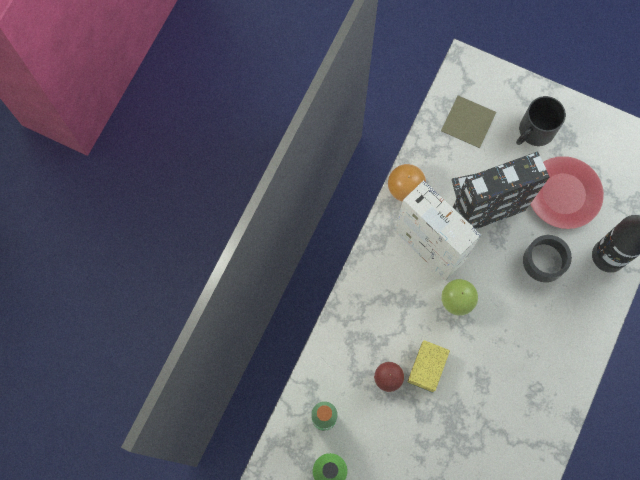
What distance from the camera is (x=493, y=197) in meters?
1.86

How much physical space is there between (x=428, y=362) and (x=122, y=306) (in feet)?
4.16

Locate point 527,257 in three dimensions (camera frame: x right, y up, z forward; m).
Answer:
(0.443, -0.037, 2.020)

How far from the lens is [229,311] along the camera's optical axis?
2.17m

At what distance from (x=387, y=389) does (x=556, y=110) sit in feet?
2.38

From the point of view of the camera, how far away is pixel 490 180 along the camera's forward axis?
1.86 meters

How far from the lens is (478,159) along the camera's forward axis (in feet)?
6.98

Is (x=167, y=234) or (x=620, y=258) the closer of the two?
(x=620, y=258)

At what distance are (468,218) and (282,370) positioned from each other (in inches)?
43.06

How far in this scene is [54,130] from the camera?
9.611ft

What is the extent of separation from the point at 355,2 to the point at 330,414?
88.5 centimetres

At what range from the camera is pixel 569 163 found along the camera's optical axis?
2111 millimetres

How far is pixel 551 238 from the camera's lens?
2029 millimetres

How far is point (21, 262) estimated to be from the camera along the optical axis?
116.49 inches

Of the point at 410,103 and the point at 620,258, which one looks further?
the point at 410,103

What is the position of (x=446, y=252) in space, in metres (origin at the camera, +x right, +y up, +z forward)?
(0.253, -0.025, 1.894)

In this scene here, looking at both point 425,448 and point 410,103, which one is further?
point 410,103
